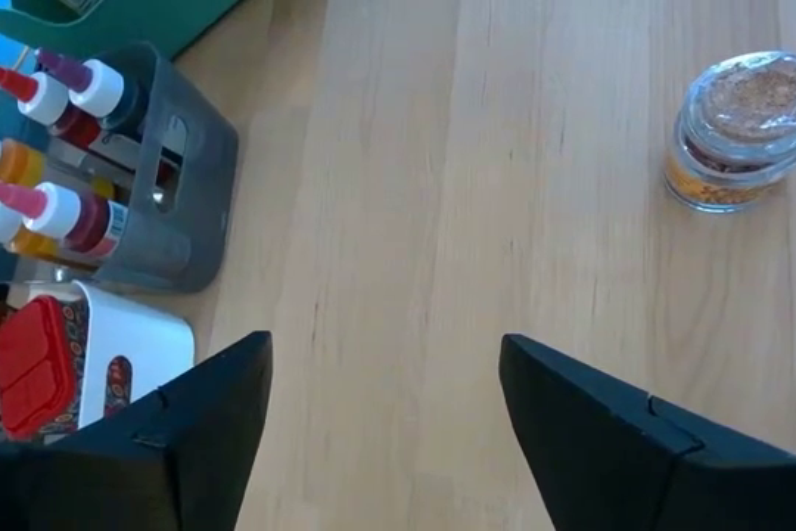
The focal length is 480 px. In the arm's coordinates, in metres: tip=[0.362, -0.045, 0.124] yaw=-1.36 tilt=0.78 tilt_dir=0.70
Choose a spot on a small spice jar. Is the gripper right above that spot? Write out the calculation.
Small spice jar: pixel (737, 148)
Spot straight below the gripper: (482, 393)
Error right in the picture ~ 0.099 m
Error up in the picture ~ 0.072 m
Picture right, in the arm's axes = (cos(yaw), sin(yaw)) = (cos(-1.36), sin(-1.36)) = (0.209, -0.978)
Picture up, in the arm's axes = (-sin(yaw), cos(yaw)) = (0.978, 0.209)
Move = error right * picture right + error up * picture up = 0.099 * (0.209, -0.978) + 0.072 * (0.978, 0.209) = (0.091, -0.082) m
New position = tip + move = (0.362, -0.045) + (0.091, -0.082) = (0.453, -0.127) m
Distance to move = sqrt(0.091**2 + (-0.082)**2) = 0.122 m
Lined up (within 0.02 m)? 0.122 >= 0.02, so no
